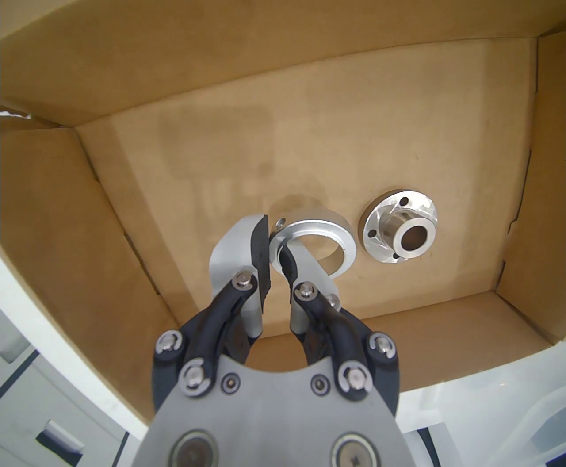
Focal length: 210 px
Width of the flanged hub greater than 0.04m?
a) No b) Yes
b
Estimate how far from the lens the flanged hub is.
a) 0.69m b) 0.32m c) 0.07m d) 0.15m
d
